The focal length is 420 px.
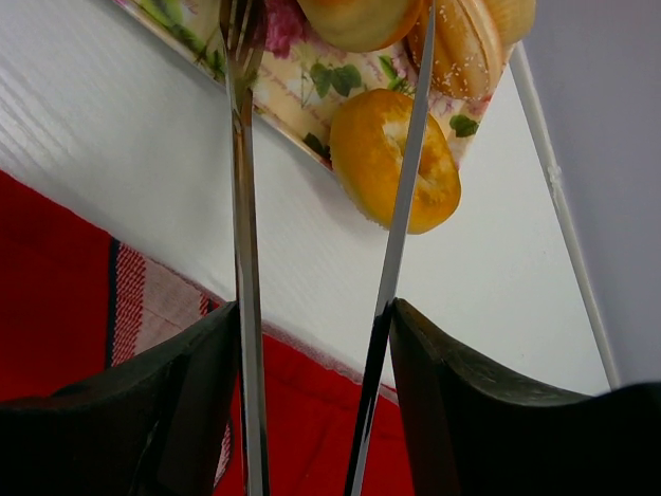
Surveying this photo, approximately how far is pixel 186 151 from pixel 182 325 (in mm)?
87

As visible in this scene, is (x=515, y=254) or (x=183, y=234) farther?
(x=515, y=254)

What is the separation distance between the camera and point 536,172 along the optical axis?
396 mm

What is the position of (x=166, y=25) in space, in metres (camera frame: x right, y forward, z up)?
(-0.077, 0.194, 0.104)

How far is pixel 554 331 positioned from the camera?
0.46 metres

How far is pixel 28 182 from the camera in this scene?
0.17 m

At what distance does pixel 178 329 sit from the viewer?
207 mm

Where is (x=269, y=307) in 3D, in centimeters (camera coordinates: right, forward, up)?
(-3.6, 24.7, -3.5)

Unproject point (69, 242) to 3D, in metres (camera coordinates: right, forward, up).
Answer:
(-0.109, 0.172, 0.002)

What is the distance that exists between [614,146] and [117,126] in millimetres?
398

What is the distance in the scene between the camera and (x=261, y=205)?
0.774 ft

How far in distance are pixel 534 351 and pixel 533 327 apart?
0.094ft

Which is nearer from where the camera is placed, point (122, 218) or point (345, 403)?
point (122, 218)

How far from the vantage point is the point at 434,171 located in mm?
263

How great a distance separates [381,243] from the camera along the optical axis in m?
0.29

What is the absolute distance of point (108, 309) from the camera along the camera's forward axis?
0.19 m

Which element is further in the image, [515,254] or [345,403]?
[515,254]

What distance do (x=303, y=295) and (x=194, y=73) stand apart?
0.14 meters

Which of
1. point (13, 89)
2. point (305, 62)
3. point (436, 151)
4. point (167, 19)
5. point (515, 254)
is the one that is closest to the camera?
point (13, 89)

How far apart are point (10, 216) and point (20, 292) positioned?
32 millimetres

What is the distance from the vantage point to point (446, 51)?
0.816 ft

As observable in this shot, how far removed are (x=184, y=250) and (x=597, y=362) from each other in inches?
21.61

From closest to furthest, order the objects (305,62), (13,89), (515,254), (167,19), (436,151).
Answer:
(13,89) → (167,19) → (305,62) → (436,151) → (515,254)
